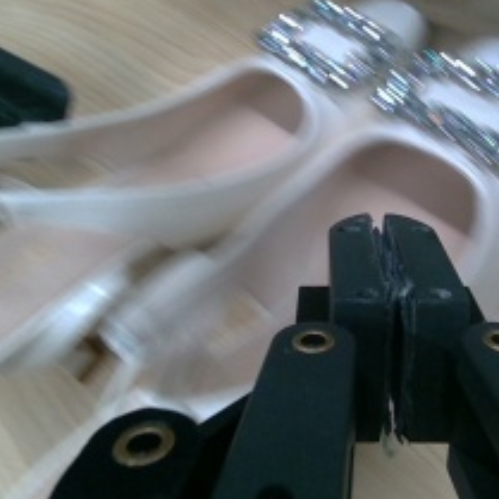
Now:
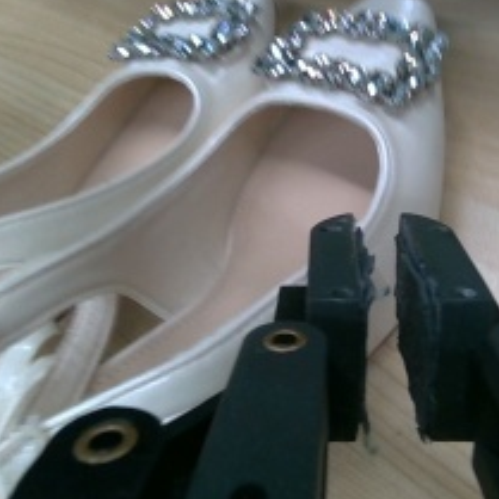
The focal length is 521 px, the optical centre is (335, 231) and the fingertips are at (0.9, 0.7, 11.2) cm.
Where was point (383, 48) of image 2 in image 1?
out of view
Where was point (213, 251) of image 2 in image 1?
[304, 261]
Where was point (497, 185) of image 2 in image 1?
out of view
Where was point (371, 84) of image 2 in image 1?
[483, 142]
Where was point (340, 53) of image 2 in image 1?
[457, 104]
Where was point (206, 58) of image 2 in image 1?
[327, 74]
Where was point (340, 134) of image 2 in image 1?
[443, 179]
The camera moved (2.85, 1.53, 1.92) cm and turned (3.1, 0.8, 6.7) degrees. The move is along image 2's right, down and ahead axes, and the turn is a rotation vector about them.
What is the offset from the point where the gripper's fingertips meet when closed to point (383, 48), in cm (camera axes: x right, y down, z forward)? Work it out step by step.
In image 1: out of view, so can't triangulate
Depth ≈ 16.0 cm
Right of the camera = (x − centre x) × depth / focal length = (383 − 335) × 16.0 / 521 = 1.5 cm
Down from the camera = (y − centre y) × depth / focal length = (48 − 231) × 16.0 / 521 = -5.6 cm
Offset = (right, down, depth) − fingertips = (1.5, -5.6, 16.0) − (0.9, 0.7, 11.2) = (0.6, -6.3, 4.8) cm
If I closed now, would that point be between the fingertips? no
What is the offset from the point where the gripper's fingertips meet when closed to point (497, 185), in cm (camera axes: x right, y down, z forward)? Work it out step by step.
In image 1: out of view, so can't triangulate
Depth ≈ 17.0 cm
Right of the camera = (x − centre x) × depth / focal length = (497 − 335) × 17.0 / 521 = 5.3 cm
Down from the camera = (y − centre y) × depth / focal length = (185 − 231) × 17.0 / 521 = -1.5 cm
Offset = (right, down, depth) − fingertips = (5.3, -1.5, 17.0) − (0.9, 0.7, 11.2) = (4.4, -2.2, 5.8) cm
If I closed now, would that point be between the fingertips? no
